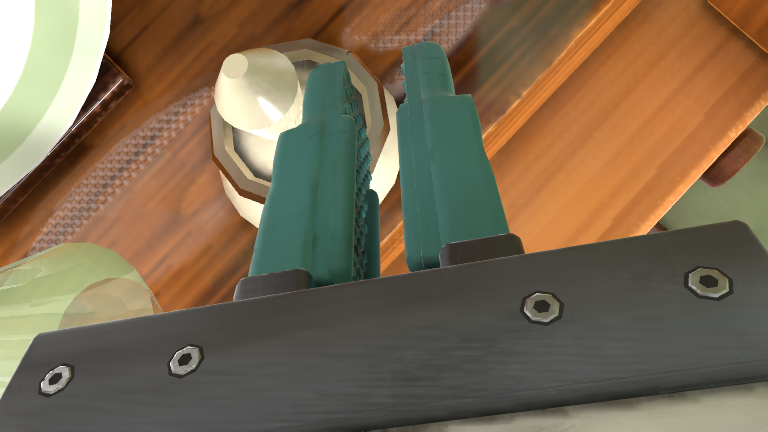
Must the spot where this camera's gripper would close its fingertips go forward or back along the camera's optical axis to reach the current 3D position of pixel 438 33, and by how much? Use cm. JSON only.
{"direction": "forward", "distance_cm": 7.5}

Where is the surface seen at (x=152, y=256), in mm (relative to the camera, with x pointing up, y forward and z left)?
(-17, 227, 96)

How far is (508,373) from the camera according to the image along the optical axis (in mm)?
57

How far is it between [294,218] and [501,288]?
0.04 metres

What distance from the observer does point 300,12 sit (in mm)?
239

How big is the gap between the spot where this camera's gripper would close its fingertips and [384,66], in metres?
0.08

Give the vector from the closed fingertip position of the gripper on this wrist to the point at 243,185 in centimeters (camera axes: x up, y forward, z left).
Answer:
(-2.1, 4.3, 5.0)

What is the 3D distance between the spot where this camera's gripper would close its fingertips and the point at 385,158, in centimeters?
6.1

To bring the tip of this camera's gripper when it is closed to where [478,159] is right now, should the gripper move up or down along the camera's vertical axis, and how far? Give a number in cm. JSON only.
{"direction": "down", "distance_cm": 2.2}

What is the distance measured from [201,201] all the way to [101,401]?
171 millimetres

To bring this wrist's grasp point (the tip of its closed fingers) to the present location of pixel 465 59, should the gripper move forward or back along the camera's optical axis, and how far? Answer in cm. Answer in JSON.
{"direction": "forward", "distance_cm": 7.1}

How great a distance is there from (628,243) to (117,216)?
0.22 metres

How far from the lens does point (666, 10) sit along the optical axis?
0.827ft

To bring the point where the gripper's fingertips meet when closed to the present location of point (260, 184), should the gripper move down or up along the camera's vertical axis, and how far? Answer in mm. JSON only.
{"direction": "down", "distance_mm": 21}

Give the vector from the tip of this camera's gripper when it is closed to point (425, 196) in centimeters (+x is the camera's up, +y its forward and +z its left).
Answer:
(-2.9, -5.5, -0.7)

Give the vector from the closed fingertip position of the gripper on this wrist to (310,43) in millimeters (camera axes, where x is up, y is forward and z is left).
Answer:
(32, 54, 28)

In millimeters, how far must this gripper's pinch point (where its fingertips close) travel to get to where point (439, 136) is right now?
48

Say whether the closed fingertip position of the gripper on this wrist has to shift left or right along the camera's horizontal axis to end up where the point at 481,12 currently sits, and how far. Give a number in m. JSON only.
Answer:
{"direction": "right", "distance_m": 0.040}

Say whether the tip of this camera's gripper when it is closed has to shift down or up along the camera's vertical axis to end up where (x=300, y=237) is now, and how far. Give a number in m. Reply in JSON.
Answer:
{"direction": "down", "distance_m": 0.036}

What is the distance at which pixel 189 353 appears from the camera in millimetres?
68
